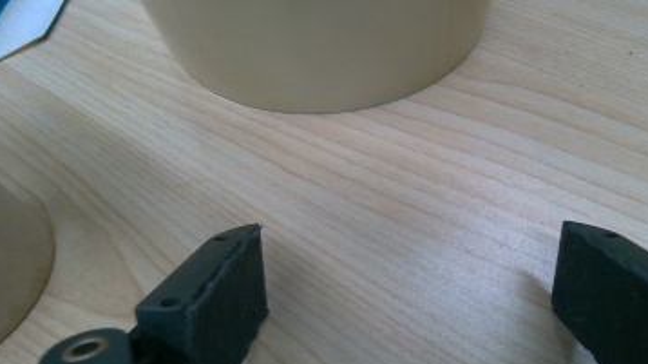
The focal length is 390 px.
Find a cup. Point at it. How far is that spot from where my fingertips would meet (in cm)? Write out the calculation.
Where the fingertips would meet: at (406, 240), depth ≈ 11.2 cm
Cup: at (301, 57), depth ≈ 11.4 cm
Forward = object depth − fingertip depth = 11.4 − 11.2 = 0.2 cm
Right of the fingertips ≈ -3.0 cm
Down from the fingertips ≈ -5.3 cm
Straight-line distance = √(forward² + right² + down²) = √(0.2² + (-3.0)² + (-5.3)²) = 6.1 cm
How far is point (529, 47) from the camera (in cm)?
15.2
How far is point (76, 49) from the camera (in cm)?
15.3
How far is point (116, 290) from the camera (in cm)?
10.5
